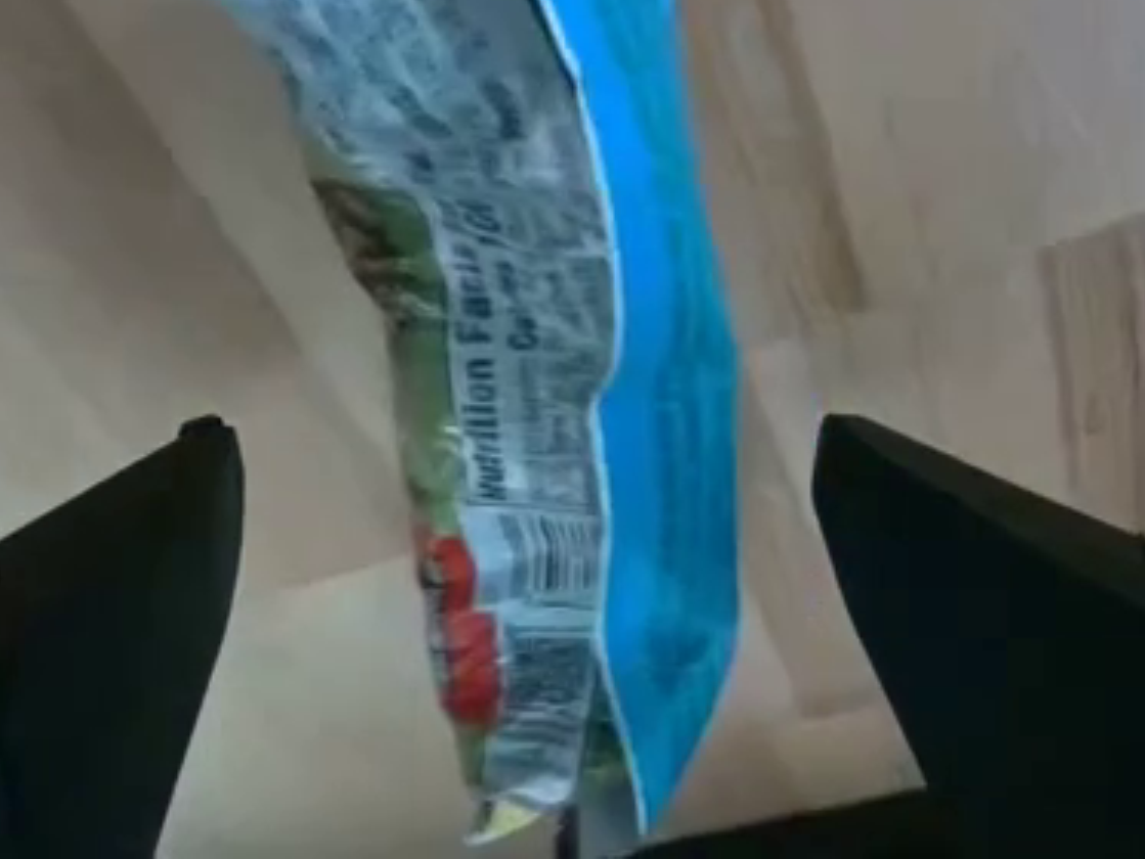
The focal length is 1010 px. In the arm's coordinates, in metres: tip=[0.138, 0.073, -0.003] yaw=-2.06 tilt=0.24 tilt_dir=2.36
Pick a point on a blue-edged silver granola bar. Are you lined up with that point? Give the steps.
Blue-edged silver granola bar: pixel (541, 338)
Spot straight below the gripper: (559, 476)
Gap right in the picture: about -0.003 m
Gap up in the picture: about 0.025 m
Picture right, in the arm's axes = (cos(yaw), sin(yaw)) = (cos(-2.06), sin(-2.06)) = (-0.470, -0.883)
Picture up, in the arm's axes = (-sin(yaw), cos(yaw)) = (0.883, -0.470)
Move = gap right * picture right + gap up * picture up = -0.003 * (-0.470, -0.883) + 0.025 * (0.883, -0.470) = (0.023, -0.009) m
Goal = tip + move = (0.138, 0.073) + (0.023, -0.009) = (0.161, 0.064) m
Length of the move = sqrt(0.023^2 + (-0.009)^2) = 0.025 m
Lined up (within 0.02 m)? 0.025 >= 0.02, so no
